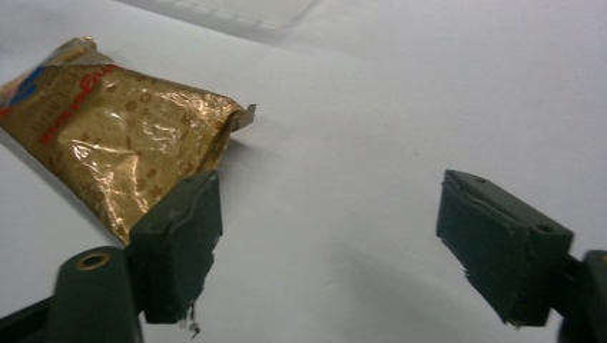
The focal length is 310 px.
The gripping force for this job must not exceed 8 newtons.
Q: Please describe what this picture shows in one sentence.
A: A shiny gold foil packet with red lettering lies to the left of an open pair of dark gripper fingers, with the edge of a pale object visible at the top.
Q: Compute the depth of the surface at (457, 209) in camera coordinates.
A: 86 millimeters.
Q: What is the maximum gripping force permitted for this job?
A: 8 newtons
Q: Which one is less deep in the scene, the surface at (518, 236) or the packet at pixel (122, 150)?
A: The surface at (518, 236).
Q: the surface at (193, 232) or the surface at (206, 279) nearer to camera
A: The surface at (193, 232).
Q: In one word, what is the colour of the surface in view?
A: White
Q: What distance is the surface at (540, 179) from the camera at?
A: 155 millimeters.
